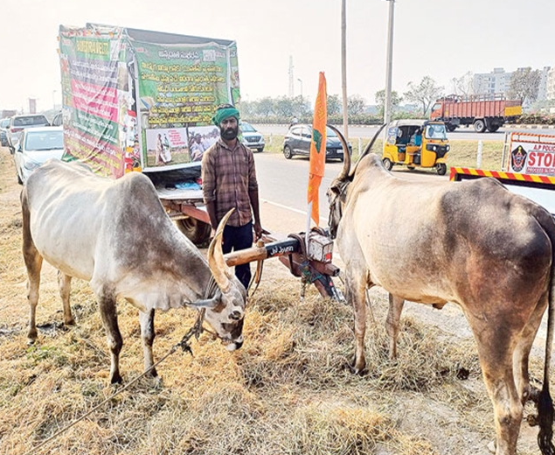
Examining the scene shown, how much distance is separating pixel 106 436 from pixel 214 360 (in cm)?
111

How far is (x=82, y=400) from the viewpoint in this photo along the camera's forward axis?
12.1 ft

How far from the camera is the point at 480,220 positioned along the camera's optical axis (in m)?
2.68

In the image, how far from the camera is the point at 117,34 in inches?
266

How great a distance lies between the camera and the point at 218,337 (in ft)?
11.9

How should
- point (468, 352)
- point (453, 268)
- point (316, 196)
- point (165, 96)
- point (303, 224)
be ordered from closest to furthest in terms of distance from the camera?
point (453, 268) → point (468, 352) → point (316, 196) → point (165, 96) → point (303, 224)

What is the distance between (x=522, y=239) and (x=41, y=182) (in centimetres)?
449

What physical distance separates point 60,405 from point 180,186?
16.2ft

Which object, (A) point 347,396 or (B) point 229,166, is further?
(B) point 229,166

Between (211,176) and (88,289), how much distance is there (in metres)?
2.47

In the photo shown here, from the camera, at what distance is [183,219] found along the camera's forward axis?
25.9 feet

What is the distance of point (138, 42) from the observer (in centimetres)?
682

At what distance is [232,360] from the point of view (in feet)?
13.5

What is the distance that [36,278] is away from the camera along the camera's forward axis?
16.3ft

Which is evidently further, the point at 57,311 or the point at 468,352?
the point at 57,311

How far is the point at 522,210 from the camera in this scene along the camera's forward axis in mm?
2589

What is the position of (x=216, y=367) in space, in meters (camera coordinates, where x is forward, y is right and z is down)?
(4.05, -0.51, 1.18)

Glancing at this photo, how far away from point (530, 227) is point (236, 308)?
1980mm

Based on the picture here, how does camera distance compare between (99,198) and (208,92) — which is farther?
(208,92)

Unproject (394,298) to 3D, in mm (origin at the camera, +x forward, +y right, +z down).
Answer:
(4051, 998, 606)

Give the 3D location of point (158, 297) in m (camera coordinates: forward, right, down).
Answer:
(3.84, -0.94, 0.56)

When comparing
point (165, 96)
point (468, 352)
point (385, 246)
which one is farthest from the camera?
point (165, 96)

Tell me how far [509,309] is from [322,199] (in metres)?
8.75
